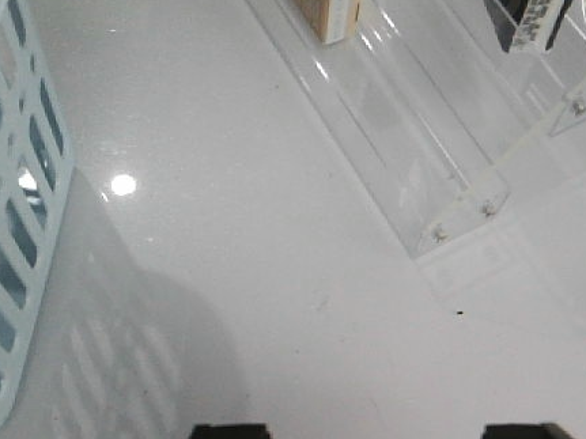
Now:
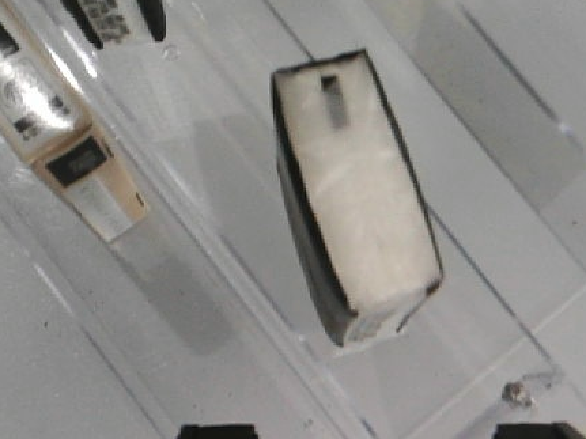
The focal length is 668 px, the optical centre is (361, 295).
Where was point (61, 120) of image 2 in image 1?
out of view
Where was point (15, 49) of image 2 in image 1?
out of view
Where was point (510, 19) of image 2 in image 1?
out of view
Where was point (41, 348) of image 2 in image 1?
[272, 106]
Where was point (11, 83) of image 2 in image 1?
out of view
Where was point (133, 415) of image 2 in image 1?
[329, 157]
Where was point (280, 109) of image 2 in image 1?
out of view
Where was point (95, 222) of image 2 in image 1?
[331, 17]
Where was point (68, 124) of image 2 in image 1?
out of view
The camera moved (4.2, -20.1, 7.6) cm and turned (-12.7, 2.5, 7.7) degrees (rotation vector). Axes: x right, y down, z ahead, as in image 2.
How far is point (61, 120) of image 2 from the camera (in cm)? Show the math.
Same point in image 1: out of view, so can't triangulate
Estimated depth ≈ 20.0 cm
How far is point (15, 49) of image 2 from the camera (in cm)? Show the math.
Same point in image 1: out of view, so can't triangulate
Estimated depth ≈ 20.2 cm
